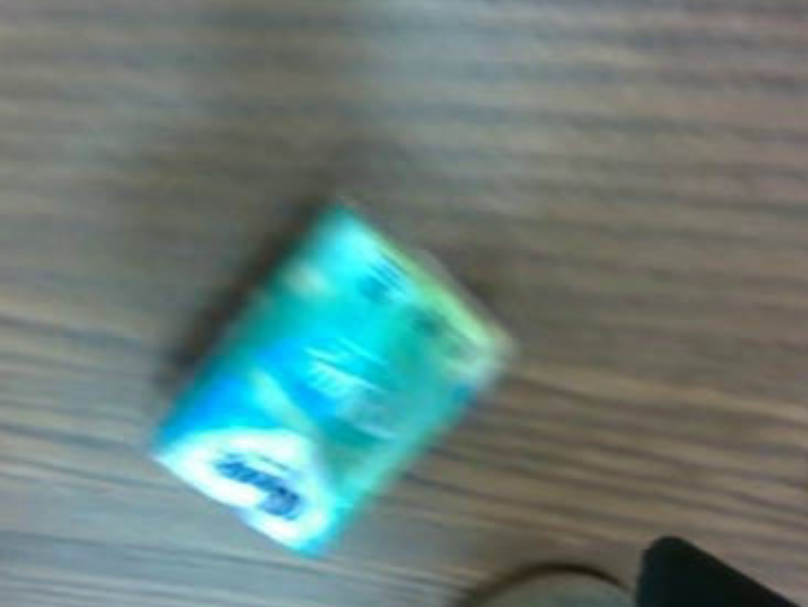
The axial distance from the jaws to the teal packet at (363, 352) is 6.3 cm.
